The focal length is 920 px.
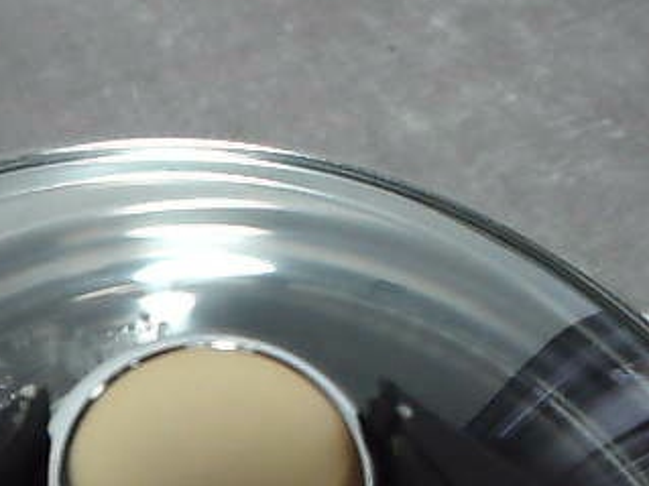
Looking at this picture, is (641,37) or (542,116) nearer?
(542,116)

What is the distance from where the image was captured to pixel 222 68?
18.98 inches

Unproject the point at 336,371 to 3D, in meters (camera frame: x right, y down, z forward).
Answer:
(0.002, 0.027, 0.195)

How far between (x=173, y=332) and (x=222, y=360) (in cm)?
7.3

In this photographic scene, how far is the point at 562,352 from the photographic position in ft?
0.673

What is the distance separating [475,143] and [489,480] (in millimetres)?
376

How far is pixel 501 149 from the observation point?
465 mm

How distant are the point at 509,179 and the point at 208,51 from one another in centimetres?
16.9

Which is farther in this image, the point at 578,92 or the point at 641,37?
the point at 641,37

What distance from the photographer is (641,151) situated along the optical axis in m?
0.474

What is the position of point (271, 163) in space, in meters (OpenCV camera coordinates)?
(-0.012, -0.018, 0.209)

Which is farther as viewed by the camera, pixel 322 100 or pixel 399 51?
pixel 399 51

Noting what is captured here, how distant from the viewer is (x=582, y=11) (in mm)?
544

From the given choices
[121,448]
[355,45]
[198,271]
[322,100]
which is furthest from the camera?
[355,45]

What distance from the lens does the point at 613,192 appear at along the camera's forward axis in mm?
454

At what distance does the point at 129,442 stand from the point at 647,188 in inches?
15.39

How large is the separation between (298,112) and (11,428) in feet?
1.205

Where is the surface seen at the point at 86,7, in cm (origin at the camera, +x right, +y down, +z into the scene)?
(-13.2, -13.2, 50.3)

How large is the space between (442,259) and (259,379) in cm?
9.3

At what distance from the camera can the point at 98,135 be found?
43.9cm

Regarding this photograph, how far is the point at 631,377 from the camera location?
208mm

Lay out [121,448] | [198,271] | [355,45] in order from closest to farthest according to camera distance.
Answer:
1. [121,448]
2. [198,271]
3. [355,45]

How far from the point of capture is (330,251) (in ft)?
0.666
